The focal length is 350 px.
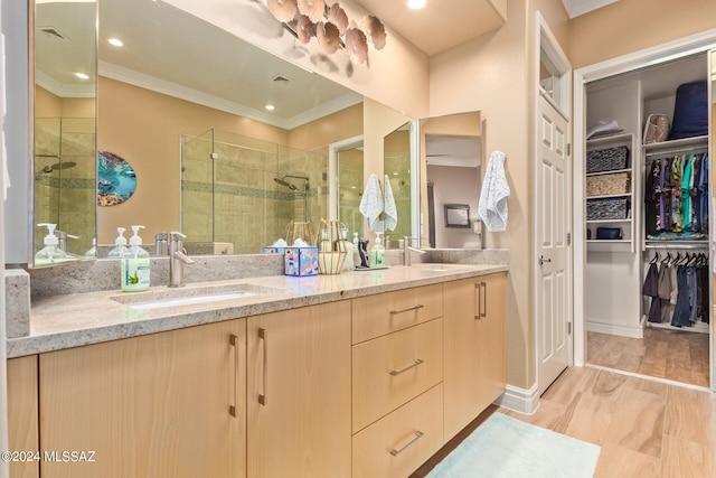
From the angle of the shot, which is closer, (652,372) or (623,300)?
(652,372)

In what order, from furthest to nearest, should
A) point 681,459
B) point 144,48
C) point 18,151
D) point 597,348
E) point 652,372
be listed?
point 597,348 → point 652,372 → point 681,459 → point 144,48 → point 18,151

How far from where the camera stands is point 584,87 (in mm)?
2875

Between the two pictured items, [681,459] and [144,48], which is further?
[681,459]

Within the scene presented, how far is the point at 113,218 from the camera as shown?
1.21 meters

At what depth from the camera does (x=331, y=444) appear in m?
1.09

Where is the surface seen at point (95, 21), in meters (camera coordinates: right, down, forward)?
(-0.86, -0.71, 1.14)

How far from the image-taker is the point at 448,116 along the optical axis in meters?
2.49

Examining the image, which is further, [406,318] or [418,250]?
[418,250]

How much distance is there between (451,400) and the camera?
5.43 ft

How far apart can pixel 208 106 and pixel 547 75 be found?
2.71 metres

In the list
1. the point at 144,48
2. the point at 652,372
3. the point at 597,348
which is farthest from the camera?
the point at 597,348

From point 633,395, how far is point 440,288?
1.82 metres

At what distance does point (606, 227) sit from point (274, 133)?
3.81 m

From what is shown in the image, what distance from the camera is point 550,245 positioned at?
2434mm

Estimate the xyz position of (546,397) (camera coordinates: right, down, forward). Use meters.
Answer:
(1.24, 1.05, 2.31)

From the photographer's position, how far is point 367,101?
7.00 feet

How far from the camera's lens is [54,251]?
938 millimetres

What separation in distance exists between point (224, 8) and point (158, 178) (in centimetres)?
77

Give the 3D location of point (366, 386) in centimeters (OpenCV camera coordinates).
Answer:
(3, 51, 121)

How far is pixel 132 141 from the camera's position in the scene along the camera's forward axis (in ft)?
4.07

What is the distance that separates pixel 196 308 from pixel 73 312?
0.26m

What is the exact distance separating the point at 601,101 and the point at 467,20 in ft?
8.53
